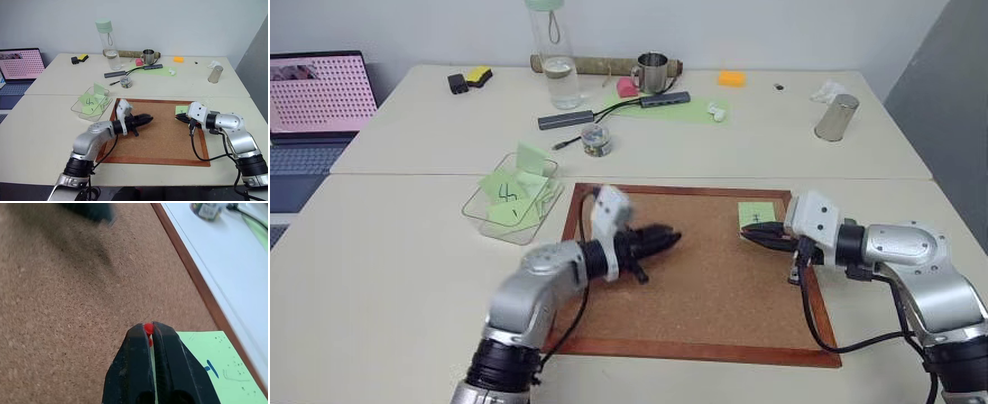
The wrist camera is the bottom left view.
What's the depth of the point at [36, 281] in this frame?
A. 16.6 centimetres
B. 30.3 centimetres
A
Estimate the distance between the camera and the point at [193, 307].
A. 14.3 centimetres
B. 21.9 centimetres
B
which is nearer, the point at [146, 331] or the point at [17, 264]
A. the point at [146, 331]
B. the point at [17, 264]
A
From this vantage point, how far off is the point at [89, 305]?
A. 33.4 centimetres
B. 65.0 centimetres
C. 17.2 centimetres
C
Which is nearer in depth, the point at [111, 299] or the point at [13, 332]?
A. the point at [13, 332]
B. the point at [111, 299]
A
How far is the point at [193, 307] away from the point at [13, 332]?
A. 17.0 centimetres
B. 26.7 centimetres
A
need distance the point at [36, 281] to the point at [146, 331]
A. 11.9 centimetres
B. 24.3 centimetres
A
